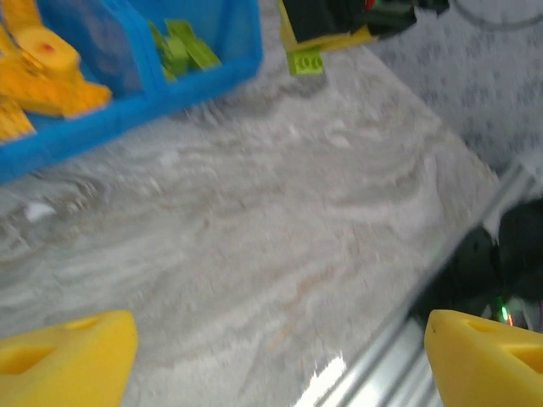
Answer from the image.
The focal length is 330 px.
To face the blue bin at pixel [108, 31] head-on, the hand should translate 16.3 centimetres to the left and 8.5 centimetres up.
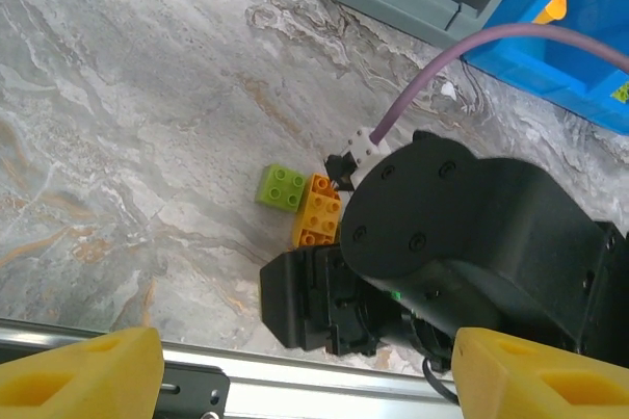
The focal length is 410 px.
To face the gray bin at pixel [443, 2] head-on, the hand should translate 12.1 centimetres to the right and 7.2 centimetres up.
